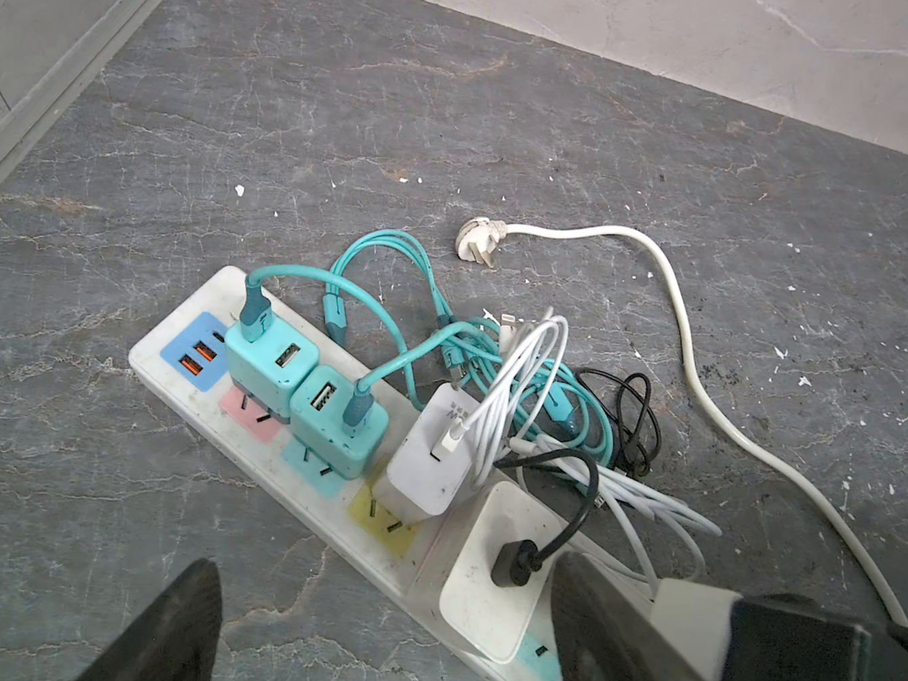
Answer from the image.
<question>left or right of the jaws: the white power strip seen at x=201, y=293</question>
<answer>Left.</answer>
<question>what's the forward distance to the white power strip seen at x=201, y=293 from the fingertips along the gripper's axis</question>
<answer>18.4 cm.</answer>
